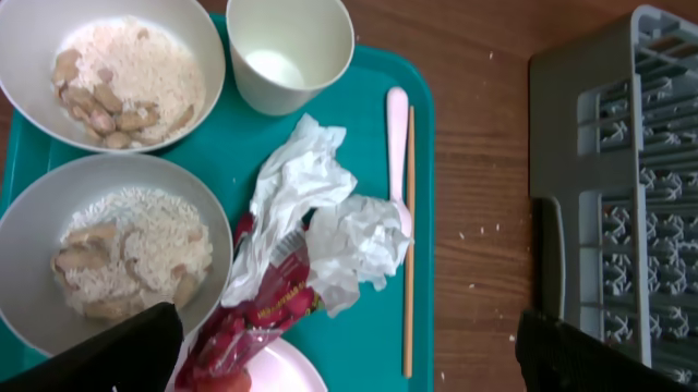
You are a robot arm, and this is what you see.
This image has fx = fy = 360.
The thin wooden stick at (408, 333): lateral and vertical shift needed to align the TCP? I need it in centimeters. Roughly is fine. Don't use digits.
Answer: Five centimetres right, then seventeen centimetres down
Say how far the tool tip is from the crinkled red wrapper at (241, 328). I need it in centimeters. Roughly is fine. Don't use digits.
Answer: Fourteen centimetres
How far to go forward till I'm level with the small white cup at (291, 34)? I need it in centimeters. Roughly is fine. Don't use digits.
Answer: Twenty-one centimetres
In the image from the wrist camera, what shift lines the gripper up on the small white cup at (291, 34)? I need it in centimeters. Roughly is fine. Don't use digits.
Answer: Four centimetres left, then seven centimetres up
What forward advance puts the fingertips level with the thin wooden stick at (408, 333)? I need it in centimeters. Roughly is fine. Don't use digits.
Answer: Fifteen centimetres
